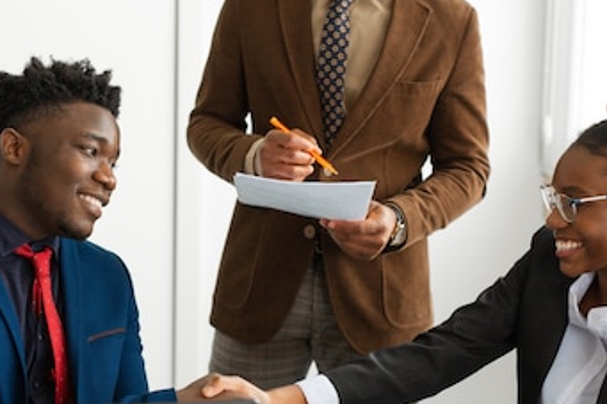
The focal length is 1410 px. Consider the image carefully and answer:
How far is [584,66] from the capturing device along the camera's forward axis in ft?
13.0

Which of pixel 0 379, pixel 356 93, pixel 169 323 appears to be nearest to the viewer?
pixel 0 379

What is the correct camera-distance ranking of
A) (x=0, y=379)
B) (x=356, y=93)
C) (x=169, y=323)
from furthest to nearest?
(x=169, y=323)
(x=356, y=93)
(x=0, y=379)

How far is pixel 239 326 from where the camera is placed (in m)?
2.74

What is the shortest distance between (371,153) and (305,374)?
477 mm

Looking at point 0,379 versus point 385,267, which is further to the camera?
point 385,267

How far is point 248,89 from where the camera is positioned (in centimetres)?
276

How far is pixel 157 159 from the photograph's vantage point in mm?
3593

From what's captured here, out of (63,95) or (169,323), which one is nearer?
(63,95)

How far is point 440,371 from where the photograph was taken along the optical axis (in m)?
2.37

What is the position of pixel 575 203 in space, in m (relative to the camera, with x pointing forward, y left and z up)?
(2.17, -0.42, 0.00)

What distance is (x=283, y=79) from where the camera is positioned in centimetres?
268

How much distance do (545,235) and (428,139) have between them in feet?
1.60

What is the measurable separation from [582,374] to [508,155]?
1.88 meters

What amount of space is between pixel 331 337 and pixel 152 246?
1.03 meters

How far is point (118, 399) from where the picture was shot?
2248 millimetres

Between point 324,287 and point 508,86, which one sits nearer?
point 324,287

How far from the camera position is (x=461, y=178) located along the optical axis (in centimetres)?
272

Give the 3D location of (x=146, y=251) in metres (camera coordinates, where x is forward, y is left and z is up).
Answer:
(3.63, 0.40, -0.13)

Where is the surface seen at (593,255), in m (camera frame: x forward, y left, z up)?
(2.18, -0.44, -0.08)

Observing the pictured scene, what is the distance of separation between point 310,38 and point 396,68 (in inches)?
6.8

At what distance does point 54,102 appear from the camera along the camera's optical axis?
7.12ft

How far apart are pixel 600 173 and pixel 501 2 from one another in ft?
6.17
